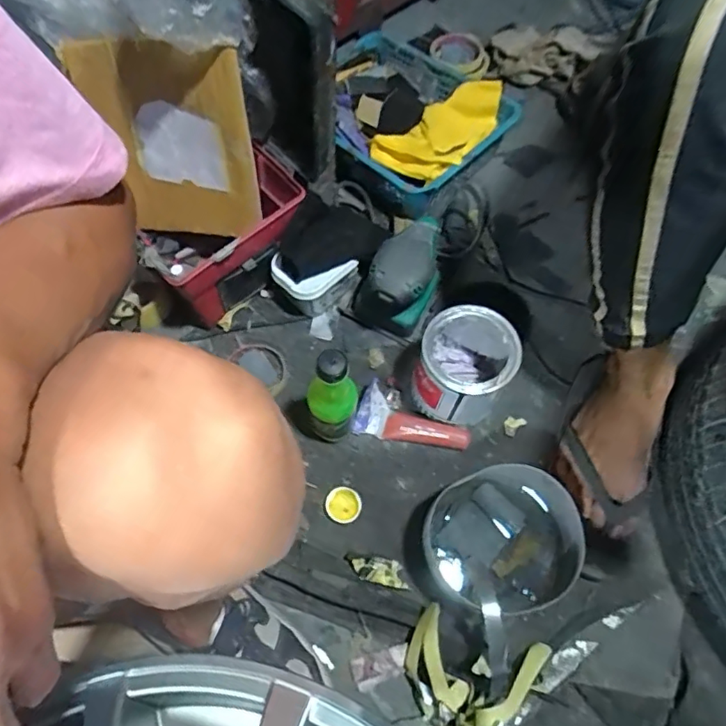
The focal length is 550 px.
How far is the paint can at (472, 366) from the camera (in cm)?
64.4
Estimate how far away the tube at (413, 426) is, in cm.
67.2
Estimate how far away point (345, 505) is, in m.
0.645
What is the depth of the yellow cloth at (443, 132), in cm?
79.4
